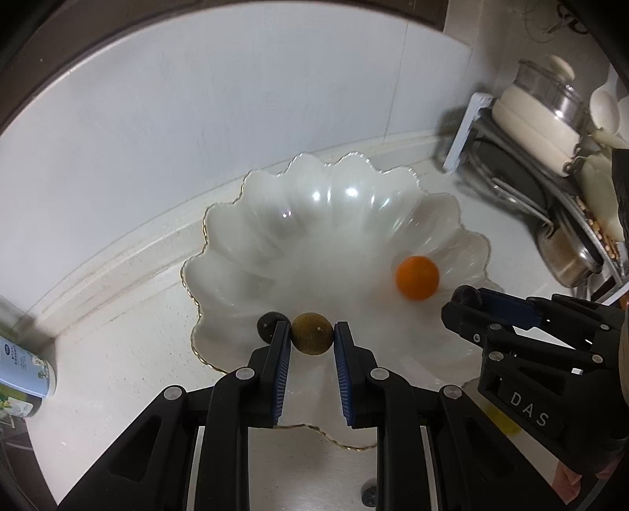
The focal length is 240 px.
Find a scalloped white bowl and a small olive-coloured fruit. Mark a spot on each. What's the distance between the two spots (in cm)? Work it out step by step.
Scalloped white bowl: at (317, 236), depth ~ 27.3 cm
Small olive-coloured fruit: at (311, 330), depth ~ 11.0 cm
Gap across the image ~ 6.4 cm
Depth gap = 27.3 - 11.0 = 16.3 cm
Total distance = sqrt(gap across the image**2 + depth gap**2) = sqrt(6.4**2 + 16.3**2) = 17.5 cm
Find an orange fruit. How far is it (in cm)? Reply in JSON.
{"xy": [416, 274], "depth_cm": 21.5}
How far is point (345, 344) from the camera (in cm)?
9.6
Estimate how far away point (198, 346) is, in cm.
14.6
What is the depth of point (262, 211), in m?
0.248
